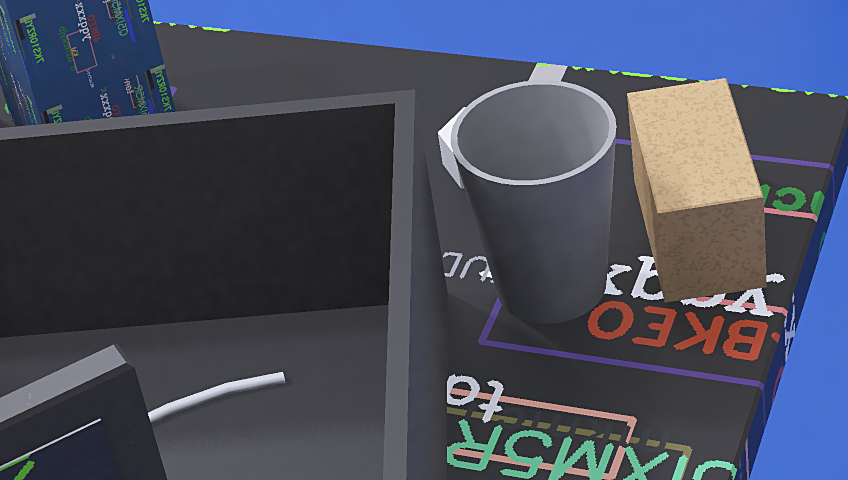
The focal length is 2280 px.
What's the depth to the box at pixel (697, 190), in cm? No need to be exact.

Approximately 101 centimetres

What's the depth to the spot at pixel (269, 126), in cm? No need to be exact.

Approximately 99 centimetres

What's the depth to the cup at pixel (543, 217), in cm? No need to be exact.

Approximately 99 centimetres

